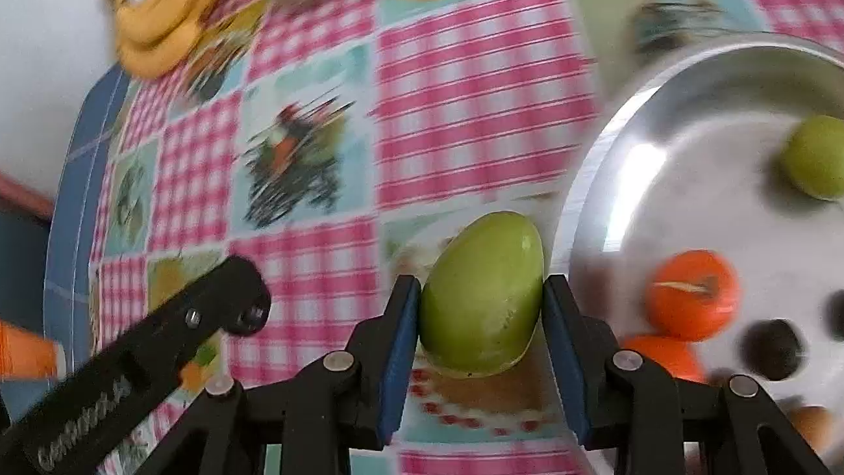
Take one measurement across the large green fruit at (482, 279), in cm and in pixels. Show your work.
Real size ≈ 5.0 cm
Opposite edges: (474, 376), (488, 214)
Size in pixels = √((488 − 474)² + (376 − 214)²) = 163 px
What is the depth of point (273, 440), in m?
0.07
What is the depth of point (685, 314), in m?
0.13
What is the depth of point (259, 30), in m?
0.30
